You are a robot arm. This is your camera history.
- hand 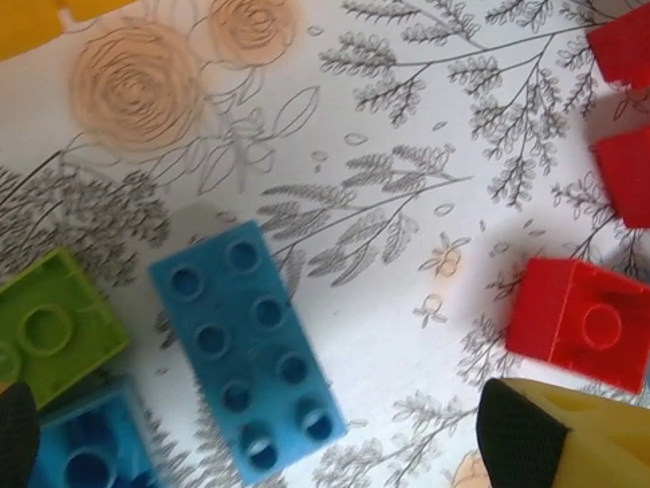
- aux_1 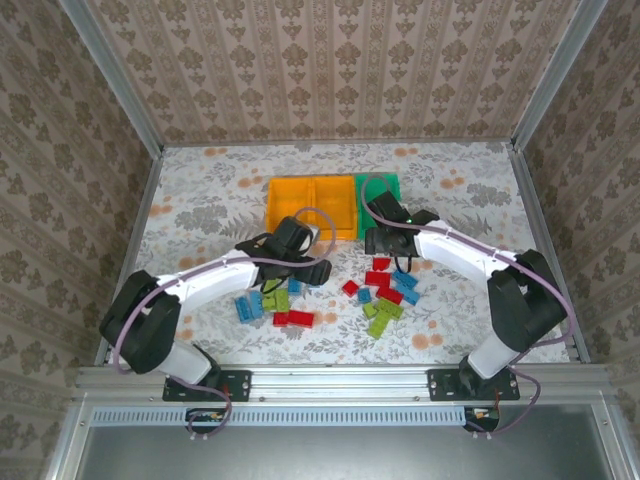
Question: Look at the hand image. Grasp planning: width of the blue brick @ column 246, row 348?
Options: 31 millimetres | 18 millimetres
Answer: 31 millimetres

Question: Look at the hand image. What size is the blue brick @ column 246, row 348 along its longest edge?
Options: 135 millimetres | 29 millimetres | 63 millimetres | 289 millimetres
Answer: 63 millimetres

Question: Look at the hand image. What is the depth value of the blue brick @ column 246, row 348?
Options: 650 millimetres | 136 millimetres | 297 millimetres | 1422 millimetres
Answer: 136 millimetres

